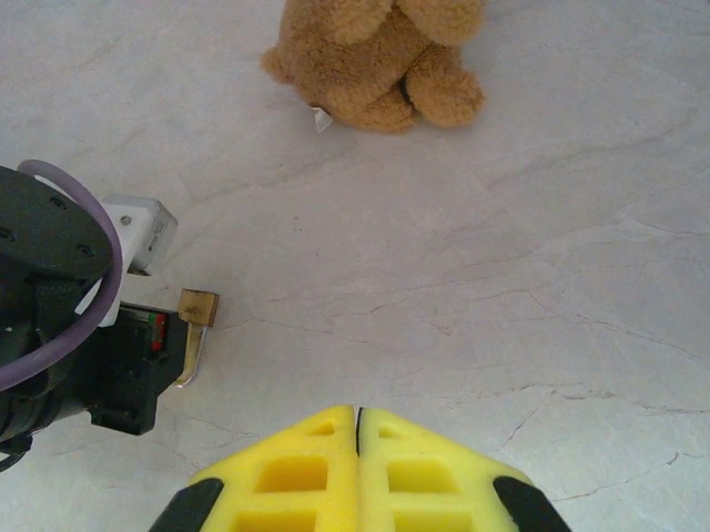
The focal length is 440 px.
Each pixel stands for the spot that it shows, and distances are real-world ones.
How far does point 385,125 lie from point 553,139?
0.136 metres

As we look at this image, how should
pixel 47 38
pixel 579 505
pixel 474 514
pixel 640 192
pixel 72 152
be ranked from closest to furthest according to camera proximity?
pixel 474 514
pixel 579 505
pixel 640 192
pixel 72 152
pixel 47 38

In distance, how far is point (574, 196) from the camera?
1.081ft

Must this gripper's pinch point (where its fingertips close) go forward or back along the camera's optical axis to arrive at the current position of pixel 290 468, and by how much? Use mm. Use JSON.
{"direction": "back", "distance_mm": 21}

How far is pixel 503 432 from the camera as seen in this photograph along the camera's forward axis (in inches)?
11.04

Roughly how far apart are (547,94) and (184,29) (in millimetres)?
377

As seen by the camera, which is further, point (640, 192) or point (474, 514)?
point (640, 192)

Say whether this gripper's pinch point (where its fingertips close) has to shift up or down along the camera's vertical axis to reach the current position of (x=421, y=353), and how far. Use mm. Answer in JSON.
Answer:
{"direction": "down", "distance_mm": 25}

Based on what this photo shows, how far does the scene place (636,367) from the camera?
0.923ft

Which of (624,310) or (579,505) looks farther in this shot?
(624,310)

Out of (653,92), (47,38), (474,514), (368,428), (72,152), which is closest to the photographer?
(474,514)

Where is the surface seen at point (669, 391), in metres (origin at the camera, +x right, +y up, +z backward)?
(0.203, -0.079, -0.273)

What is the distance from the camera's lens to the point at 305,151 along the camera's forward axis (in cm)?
38.4

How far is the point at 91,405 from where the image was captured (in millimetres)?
231

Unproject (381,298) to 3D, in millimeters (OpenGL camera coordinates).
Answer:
(23, -23, -326)

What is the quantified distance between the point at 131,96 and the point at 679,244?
50.3cm

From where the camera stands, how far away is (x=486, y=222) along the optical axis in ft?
1.094

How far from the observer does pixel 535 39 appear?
388 millimetres

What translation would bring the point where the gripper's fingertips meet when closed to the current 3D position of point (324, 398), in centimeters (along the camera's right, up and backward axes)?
(-1.9, -5.7, -21.3)

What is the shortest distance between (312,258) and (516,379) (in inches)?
6.79

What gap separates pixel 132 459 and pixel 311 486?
11.85 inches

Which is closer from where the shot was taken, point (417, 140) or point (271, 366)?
point (271, 366)

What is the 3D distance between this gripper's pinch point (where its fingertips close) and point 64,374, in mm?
160

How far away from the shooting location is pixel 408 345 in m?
0.310

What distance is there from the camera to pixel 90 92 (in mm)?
456

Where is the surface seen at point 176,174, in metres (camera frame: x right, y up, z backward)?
(-0.159, 0.085, -0.399)

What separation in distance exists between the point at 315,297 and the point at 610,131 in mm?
269
